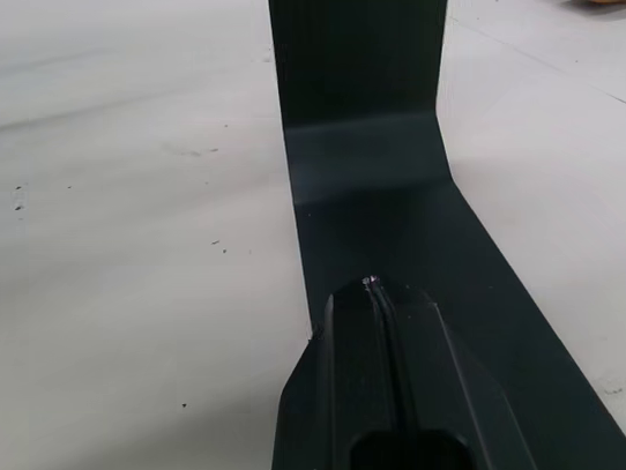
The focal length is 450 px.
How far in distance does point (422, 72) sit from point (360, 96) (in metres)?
0.019

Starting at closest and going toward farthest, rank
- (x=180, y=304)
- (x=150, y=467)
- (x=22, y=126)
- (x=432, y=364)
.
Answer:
(x=432, y=364) → (x=150, y=467) → (x=180, y=304) → (x=22, y=126)

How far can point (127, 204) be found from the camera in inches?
5.83

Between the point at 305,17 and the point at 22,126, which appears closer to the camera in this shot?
the point at 305,17

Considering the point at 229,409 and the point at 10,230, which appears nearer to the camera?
the point at 229,409

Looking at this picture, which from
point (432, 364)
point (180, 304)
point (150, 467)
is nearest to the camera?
point (432, 364)

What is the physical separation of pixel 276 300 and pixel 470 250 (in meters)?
0.052

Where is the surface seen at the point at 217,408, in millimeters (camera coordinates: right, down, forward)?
(-20, 36, 93)

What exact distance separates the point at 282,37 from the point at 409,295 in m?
0.079

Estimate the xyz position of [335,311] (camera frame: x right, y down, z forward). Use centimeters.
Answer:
(0.4, 1.3, 7.7)

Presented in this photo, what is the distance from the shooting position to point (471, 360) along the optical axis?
0.071 meters

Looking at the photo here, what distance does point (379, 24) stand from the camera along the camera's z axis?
0.122m

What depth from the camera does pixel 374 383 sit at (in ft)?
0.200

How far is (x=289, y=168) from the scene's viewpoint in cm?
13.9

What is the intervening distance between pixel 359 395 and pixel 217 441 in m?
0.041

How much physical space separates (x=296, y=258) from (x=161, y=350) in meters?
0.041

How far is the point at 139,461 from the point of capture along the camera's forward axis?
86 millimetres

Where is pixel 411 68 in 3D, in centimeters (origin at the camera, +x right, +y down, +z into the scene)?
(2.9, -4.8, 13.2)

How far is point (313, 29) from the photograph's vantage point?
0.121 metres

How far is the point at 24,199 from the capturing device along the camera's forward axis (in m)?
0.156

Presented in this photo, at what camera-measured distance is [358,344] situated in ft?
0.221

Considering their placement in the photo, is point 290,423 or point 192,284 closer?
point 290,423
